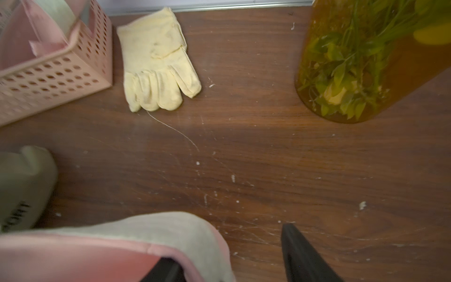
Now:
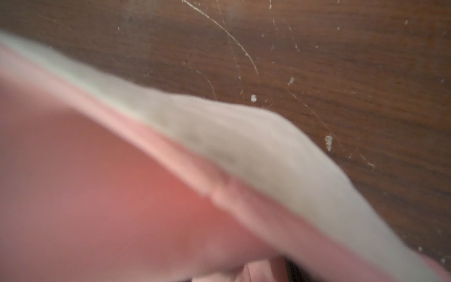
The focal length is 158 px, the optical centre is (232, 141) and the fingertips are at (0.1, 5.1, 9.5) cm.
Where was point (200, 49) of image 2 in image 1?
[171, 144]
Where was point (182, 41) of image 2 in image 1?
[162, 141]
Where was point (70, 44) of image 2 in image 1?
[99, 148]
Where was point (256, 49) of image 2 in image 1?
[197, 141]
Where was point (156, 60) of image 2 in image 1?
[148, 151]
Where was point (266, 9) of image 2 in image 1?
[201, 124]
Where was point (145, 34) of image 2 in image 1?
[143, 140]
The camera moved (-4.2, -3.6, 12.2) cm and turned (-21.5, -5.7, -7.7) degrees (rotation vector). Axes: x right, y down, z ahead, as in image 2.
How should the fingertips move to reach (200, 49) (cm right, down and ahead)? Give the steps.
Same point in image 1: (171, 144)
Lens distortion: small, but non-square pixels can throw off triangulation
Depth: about 12.5 cm
Right of the camera: about -2.6 cm
Down from the camera: about -6.8 cm
From the fingertips = (right, down, depth) - fingertips = (-2.6, -6.8, 12.5) - (0.1, 5.1, 9.5) = (-2.7, -11.9, 3.0) cm
Between the fingers? no
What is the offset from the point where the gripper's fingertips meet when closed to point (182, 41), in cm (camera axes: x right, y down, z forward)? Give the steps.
Same point in image 1: (162, 141)
Lens distortion: small, but non-square pixels can throw off triangulation
Depth: about 12.8 cm
Right of the camera: about -4.1 cm
Down from the camera: about -7.6 cm
From the fingertips = (right, down, depth) - fingertips = (-4.1, -7.6, 12.8) - (0.1, 5.1, 9.5) = (-4.2, -12.7, 3.3) cm
Between the fingers? no
